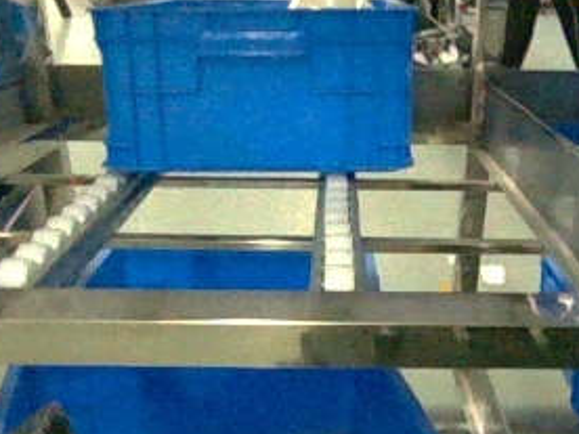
Query: So is the spot at pixel (149, 87) further from the camera than 14 inches, would you say? Write 1 for yes and 0 for no.
Result: 1
Query: What's the distance between the spot at pixel (355, 242) and the spot at pixel (149, 87)? Measure in inches. Digits only.
Result: 10.5
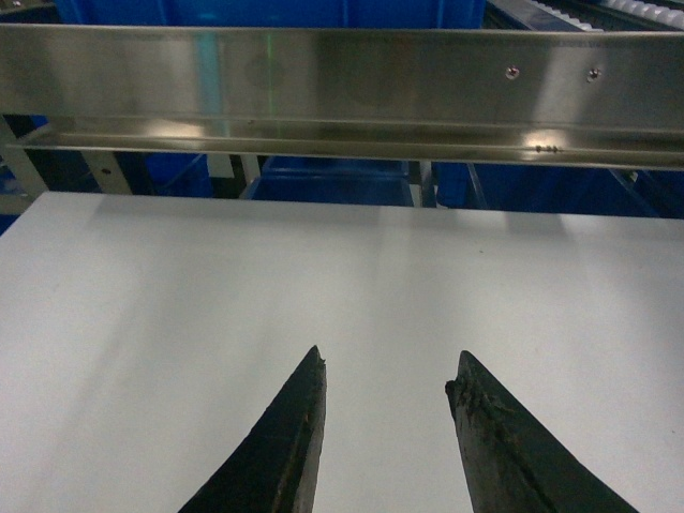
Query: So is the spot at pixel (137, 23) further from the camera than 10 inches, would you say? Write 1 for yes and 0 for no.
Result: 1
Query: What's the distance between the spot at pixel (283, 302) and the spot at pixel (216, 440)? Measure in inches. Digits only.
Result: 4.9
